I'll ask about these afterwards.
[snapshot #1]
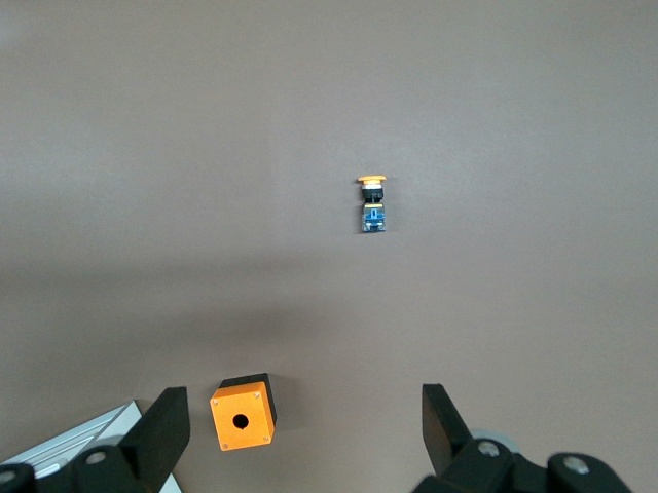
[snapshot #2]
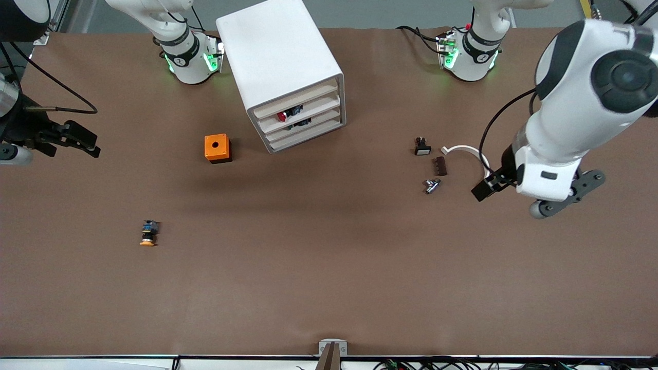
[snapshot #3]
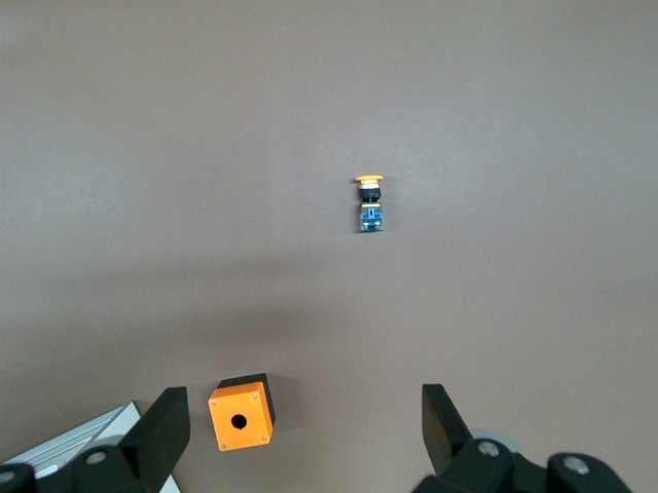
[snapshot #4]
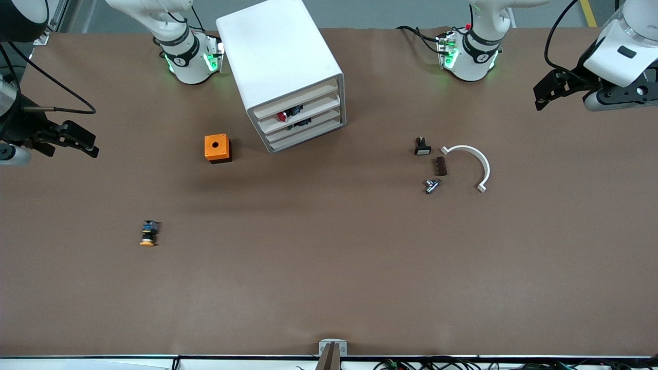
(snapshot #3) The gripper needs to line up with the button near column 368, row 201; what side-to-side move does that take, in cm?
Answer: 6.5 centimetres right
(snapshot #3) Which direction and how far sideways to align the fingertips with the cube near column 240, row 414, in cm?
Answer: 11.0 centimetres left
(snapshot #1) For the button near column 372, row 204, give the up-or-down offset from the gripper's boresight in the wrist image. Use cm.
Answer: 7.5 centimetres up
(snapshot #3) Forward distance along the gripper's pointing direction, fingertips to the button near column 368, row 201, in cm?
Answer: 39.1 centimetres
